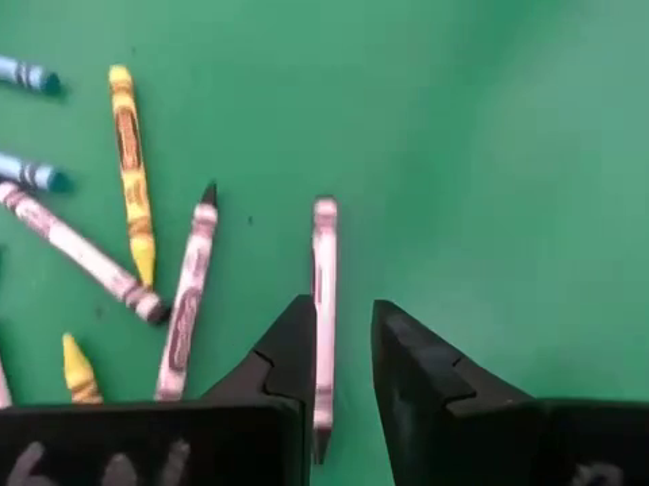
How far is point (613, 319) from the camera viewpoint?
6.63 inches

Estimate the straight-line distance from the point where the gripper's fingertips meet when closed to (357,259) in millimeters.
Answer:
61

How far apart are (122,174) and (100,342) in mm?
63

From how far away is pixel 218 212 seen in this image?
17.0 cm

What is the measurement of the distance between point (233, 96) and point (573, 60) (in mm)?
156

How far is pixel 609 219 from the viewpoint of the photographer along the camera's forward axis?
0.595 feet

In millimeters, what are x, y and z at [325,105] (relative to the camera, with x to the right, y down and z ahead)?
(0, -59, 189)

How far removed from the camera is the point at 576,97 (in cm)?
19.9

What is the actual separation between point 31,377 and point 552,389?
18.3cm

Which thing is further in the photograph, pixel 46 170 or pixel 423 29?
pixel 423 29

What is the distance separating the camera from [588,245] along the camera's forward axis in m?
0.177

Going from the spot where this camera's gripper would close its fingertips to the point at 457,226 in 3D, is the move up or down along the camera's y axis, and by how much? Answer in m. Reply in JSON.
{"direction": "up", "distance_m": 0.026}

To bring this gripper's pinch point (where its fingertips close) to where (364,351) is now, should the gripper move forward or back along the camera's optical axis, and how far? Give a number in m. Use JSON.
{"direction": "forward", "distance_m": 0.048}

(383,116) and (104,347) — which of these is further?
(383,116)

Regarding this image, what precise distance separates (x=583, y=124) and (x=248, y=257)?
0.155 metres

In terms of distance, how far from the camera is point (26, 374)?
5.76 inches

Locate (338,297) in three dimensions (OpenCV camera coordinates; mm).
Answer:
(5, 20, 163)

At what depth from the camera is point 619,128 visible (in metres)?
0.195

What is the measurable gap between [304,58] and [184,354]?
0.136m

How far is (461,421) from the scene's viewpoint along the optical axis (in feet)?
0.181

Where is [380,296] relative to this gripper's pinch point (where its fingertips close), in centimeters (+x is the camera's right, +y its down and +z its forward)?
(1.5, 0.1, 5.5)

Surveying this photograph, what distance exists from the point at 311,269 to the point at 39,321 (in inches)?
3.96

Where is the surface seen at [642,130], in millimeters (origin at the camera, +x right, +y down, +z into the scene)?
(138, -49, 196)

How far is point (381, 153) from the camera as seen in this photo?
0.604 feet
